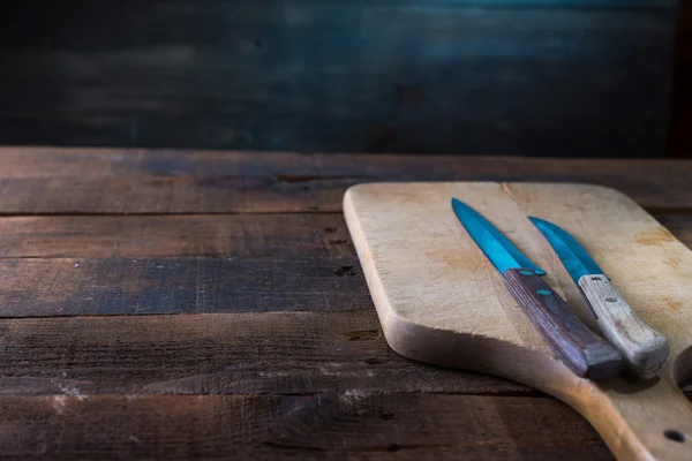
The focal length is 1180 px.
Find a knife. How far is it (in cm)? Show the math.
Location: (542, 302)
Opposite edges: (452, 198), (607, 376)
Apparent size = √((607 - 452)² + (376 - 198)²) = 236 px
Physical size ≈ 15.6 cm
Distance from the camera = focal length · physical size / apparent size = 1180 · 15.6 / 236 = 78.0 cm
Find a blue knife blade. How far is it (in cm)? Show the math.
Location: (493, 240)
Opposite edges: (452, 203), (544, 274)
Apparent size = √((544 - 452)² + (274 - 203)²) = 116 px
Physical size ≈ 9.0 cm
Distance from the camera = focal length · physical size / apparent size = 1180 · 9.0 / 116 = 91.6 cm
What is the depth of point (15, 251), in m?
0.93
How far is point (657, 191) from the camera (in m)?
1.13
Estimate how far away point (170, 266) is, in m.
0.92
